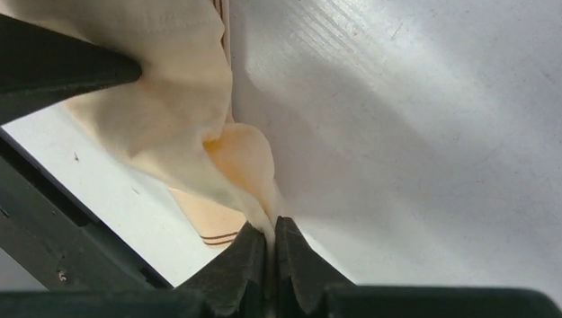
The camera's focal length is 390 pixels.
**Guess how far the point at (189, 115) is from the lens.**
0.162 m

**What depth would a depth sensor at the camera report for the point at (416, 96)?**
0.153 m

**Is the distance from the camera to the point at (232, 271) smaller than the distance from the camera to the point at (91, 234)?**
Yes

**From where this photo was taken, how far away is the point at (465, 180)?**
0.160 m

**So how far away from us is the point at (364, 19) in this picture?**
0.148 m

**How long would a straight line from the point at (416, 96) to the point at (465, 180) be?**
0.041 m

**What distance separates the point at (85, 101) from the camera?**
0.169 m

